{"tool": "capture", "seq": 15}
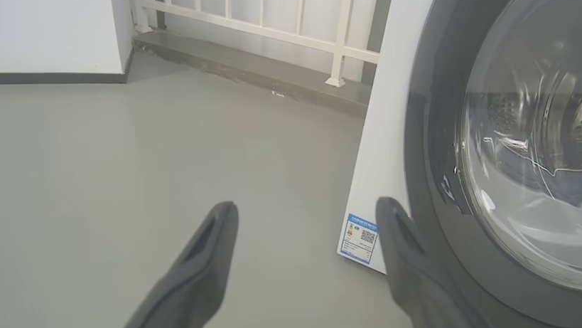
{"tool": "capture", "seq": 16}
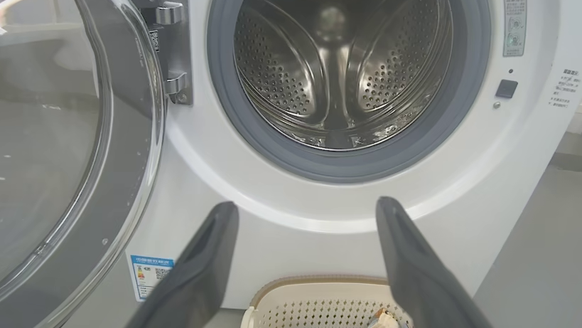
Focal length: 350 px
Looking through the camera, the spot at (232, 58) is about 15 in away.
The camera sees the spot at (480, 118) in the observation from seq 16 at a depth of 17 in.
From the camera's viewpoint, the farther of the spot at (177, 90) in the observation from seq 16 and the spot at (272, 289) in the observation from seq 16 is the spot at (272, 289) in the observation from seq 16.
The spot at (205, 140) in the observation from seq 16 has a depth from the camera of 18 in.
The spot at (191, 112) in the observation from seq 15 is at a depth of 50 in.
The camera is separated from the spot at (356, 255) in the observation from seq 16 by 21 in.
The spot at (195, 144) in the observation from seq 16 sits 18 in from the camera.
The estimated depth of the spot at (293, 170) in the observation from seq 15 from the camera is 40 in.
